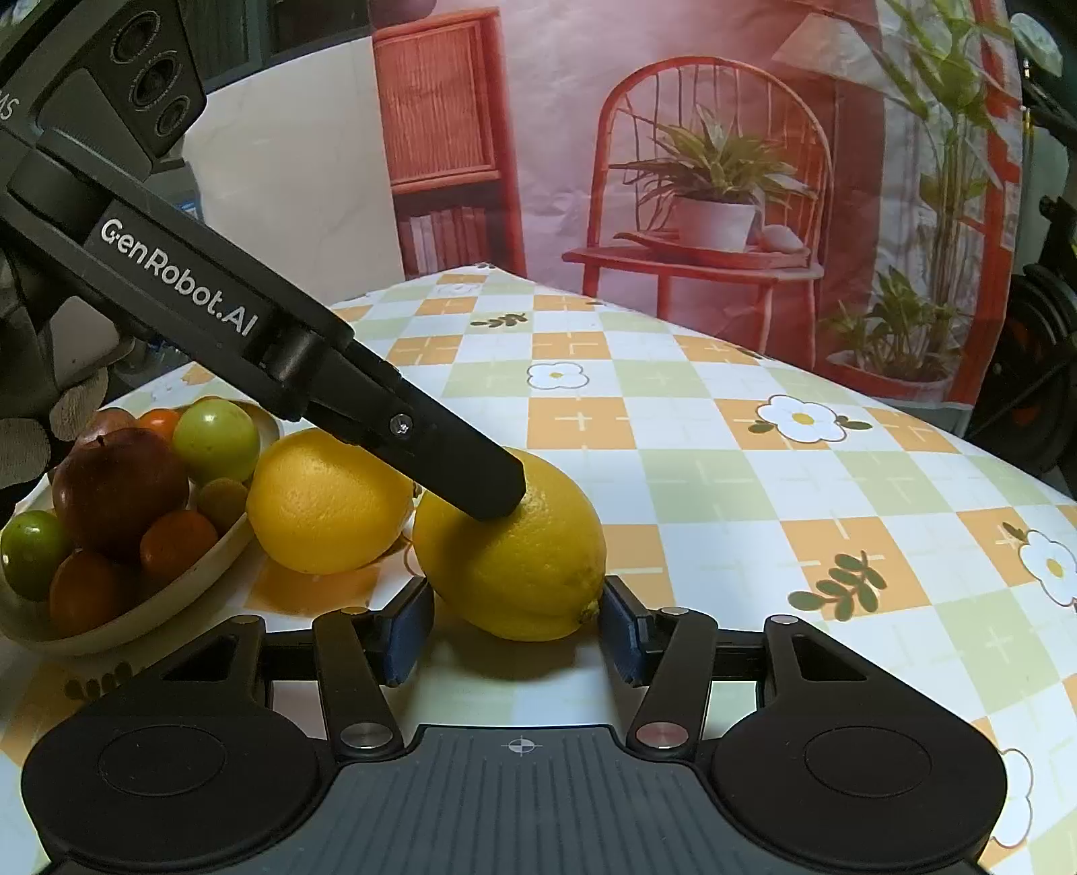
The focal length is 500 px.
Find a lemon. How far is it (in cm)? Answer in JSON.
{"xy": [522, 575], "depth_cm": 12.2}
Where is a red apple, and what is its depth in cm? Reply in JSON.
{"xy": [118, 484], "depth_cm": 16.1}
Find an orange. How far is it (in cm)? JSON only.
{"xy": [181, 536], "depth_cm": 16.6}
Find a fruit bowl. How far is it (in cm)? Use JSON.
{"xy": [203, 575], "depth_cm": 16.2}
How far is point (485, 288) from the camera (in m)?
0.497
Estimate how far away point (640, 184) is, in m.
0.669
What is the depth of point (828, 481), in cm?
20.9
